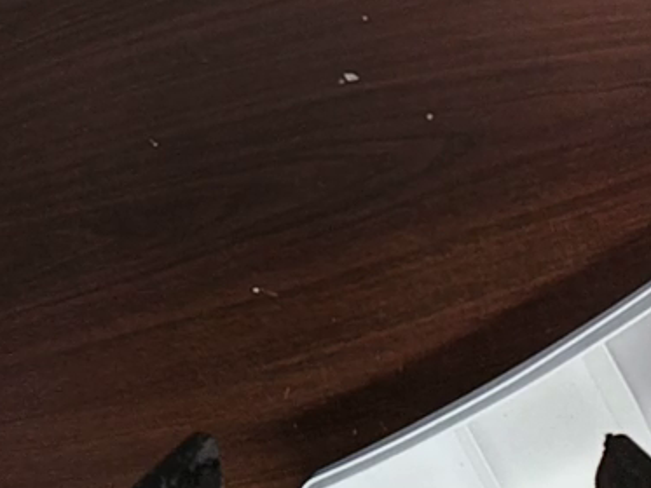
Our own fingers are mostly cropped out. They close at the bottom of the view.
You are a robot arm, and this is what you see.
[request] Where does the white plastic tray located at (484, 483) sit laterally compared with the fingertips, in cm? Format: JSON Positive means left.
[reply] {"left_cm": -4}
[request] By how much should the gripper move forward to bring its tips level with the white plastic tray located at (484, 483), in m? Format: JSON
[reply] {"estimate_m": 0.11}
